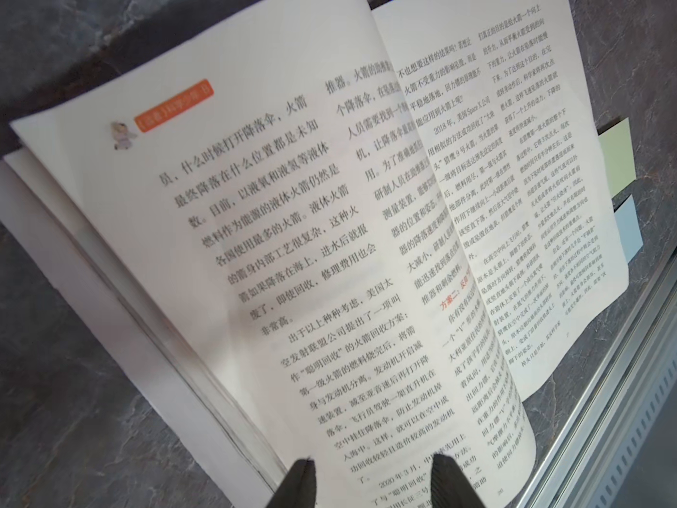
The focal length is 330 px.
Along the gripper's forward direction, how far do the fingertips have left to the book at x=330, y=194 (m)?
Around 0.071m
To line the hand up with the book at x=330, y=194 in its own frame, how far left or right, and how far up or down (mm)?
18mm left; 60mm up
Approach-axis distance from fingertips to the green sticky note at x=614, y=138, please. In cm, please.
Around 24.2cm
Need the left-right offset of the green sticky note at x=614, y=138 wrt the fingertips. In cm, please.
20.8cm right
